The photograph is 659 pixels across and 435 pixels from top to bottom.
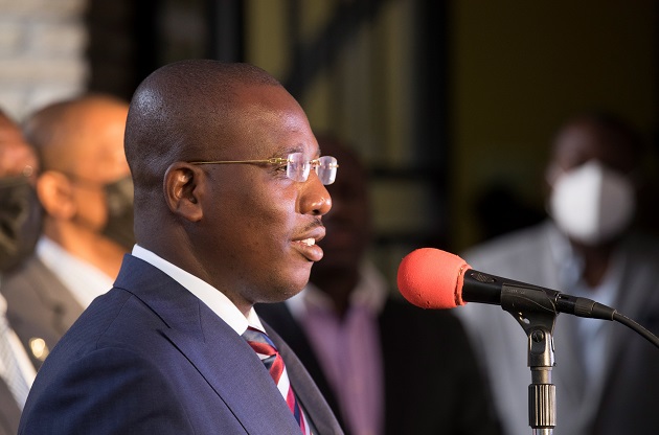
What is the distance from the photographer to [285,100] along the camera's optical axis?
3.99 metres

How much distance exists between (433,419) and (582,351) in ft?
5.05

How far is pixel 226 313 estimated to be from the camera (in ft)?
12.8

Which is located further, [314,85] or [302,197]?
[314,85]

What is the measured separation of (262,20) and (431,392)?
464 cm

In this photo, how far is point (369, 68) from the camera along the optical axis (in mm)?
13656

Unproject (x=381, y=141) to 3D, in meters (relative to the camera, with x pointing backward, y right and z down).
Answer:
(-13.73, 0.29, -0.42)

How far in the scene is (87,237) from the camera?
636 centimetres

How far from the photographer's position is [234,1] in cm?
1077

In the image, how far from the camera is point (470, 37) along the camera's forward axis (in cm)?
1404

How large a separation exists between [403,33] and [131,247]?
744 centimetres

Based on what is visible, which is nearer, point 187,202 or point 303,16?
point 187,202

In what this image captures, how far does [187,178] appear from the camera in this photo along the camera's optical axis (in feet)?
12.7

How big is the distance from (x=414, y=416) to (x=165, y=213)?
3842 millimetres

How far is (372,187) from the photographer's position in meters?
13.6

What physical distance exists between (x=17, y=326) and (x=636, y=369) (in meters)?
3.74

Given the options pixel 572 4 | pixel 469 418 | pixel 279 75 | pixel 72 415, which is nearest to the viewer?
pixel 72 415

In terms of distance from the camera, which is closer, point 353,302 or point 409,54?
point 353,302

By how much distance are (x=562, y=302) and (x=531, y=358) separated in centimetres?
10

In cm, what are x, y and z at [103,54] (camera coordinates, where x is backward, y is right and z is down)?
(-993, -90, -65)

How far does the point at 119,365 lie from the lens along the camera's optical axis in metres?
3.48

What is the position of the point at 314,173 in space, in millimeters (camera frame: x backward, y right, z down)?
(-4027, -24, -72)

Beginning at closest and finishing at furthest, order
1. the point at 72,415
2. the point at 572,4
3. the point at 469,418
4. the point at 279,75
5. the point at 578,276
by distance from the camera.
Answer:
the point at 72,415 → the point at 469,418 → the point at 578,276 → the point at 279,75 → the point at 572,4
